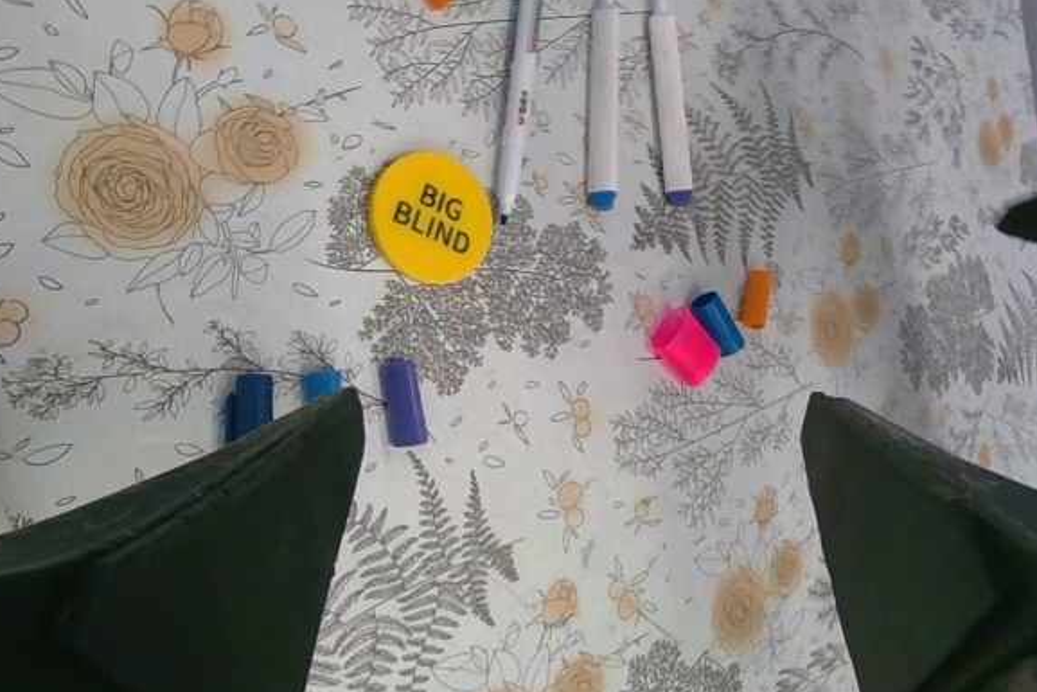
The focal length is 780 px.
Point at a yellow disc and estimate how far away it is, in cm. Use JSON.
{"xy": [430, 205], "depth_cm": 29.0}
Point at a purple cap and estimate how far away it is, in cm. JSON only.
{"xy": [398, 372], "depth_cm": 27.6}
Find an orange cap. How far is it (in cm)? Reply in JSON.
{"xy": [757, 283], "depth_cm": 41.0}
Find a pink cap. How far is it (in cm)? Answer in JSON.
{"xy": [683, 344], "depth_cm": 36.0}
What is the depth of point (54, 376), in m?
0.22
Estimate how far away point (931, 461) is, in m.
0.10
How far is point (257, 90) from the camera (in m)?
0.26
